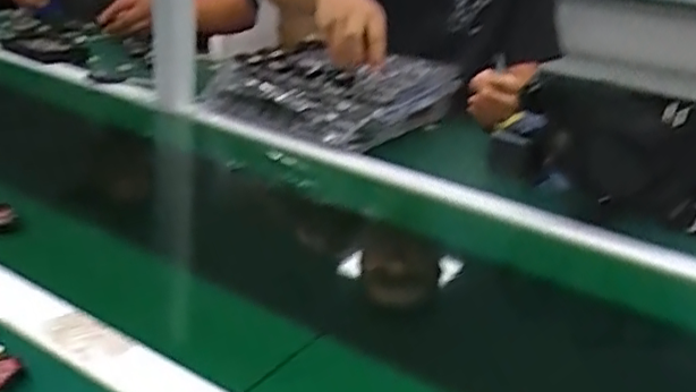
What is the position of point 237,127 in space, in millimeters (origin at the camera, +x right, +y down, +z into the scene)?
(-153, -95, 939)

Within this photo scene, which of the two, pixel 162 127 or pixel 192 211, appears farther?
pixel 192 211

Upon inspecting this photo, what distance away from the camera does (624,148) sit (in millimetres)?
700

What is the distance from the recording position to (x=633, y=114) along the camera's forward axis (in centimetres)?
67.6

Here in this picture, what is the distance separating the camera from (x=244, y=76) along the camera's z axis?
0.926 meters

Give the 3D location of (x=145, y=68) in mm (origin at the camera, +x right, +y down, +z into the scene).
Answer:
(-358, -226, 1200)

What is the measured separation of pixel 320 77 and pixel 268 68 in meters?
0.087

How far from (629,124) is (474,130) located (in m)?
0.376

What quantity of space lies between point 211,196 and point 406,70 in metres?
0.398

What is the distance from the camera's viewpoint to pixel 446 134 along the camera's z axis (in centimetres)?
103.0

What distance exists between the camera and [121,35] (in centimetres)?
137.5

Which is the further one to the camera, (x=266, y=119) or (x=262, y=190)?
(x=262, y=190)

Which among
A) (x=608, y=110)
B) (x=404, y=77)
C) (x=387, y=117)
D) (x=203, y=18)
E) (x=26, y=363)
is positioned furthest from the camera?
(x=203, y=18)

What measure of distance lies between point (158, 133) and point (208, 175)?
104mm

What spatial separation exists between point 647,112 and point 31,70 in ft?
3.516

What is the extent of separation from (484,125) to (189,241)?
2.093ft

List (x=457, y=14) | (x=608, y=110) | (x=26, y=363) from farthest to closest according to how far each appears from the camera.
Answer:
1. (x=457, y=14)
2. (x=608, y=110)
3. (x=26, y=363)

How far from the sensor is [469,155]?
1.062 meters

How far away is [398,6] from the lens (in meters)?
1.179

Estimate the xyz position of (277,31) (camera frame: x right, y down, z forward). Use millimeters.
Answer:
(-157, -365, 1498)

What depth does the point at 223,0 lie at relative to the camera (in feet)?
4.441

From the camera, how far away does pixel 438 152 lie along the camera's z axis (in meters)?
1.034
